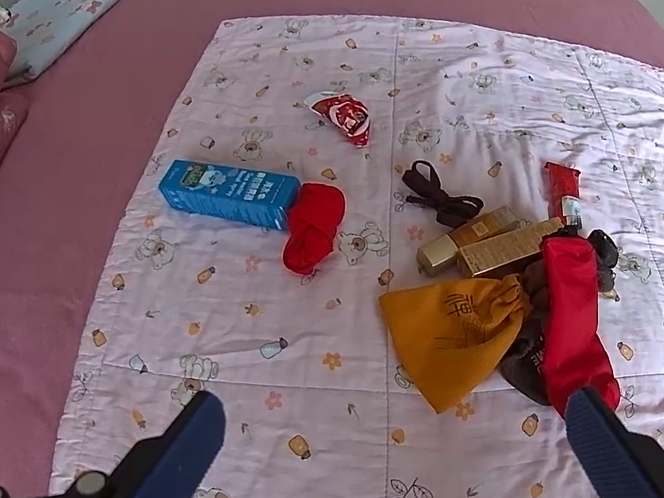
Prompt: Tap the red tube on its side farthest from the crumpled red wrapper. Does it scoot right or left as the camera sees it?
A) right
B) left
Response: B)

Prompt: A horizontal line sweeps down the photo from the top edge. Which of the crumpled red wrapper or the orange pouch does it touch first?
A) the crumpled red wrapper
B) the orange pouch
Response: A)

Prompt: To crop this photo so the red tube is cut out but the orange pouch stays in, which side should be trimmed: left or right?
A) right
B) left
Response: A)

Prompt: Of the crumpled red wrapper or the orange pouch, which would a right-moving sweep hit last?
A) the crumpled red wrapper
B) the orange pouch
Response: B)

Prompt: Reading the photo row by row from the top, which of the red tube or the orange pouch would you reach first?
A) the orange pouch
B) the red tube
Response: B)

